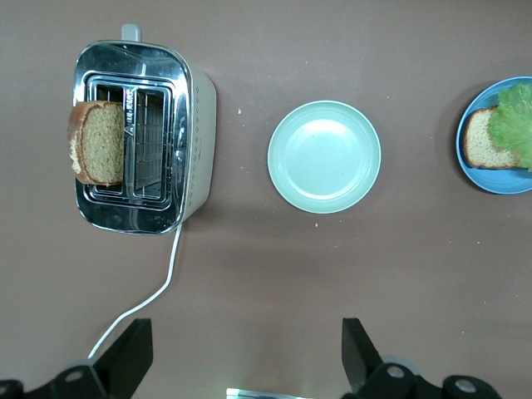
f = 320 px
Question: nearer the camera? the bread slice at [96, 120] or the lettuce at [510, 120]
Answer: bread slice

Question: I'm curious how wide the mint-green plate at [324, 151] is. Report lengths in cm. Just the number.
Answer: 19.8

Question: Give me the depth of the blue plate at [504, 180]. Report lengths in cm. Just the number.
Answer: 57.5

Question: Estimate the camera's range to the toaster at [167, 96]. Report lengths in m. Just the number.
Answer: 0.401

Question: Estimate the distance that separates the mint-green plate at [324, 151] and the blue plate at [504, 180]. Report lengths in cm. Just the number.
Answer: 32.9

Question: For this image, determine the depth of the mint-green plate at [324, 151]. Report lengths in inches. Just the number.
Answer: 22.9

